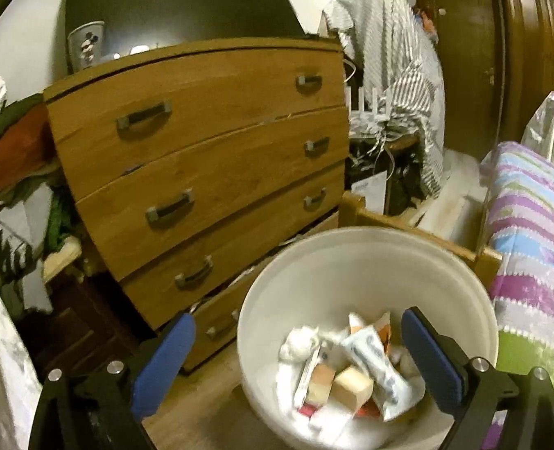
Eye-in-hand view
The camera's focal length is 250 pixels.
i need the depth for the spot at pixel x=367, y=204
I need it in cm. About 100.3 cm.
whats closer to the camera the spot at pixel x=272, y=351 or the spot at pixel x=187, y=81 Pretty sure it's the spot at pixel x=272, y=351.
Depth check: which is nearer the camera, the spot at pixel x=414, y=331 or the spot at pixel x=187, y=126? the spot at pixel x=414, y=331
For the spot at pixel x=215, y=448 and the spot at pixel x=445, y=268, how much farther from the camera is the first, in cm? By about 25.4 cm.
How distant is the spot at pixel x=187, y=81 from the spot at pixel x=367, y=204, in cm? Close to 83.7 cm.
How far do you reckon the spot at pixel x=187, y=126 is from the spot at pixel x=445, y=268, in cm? It's about 47.8 cm.
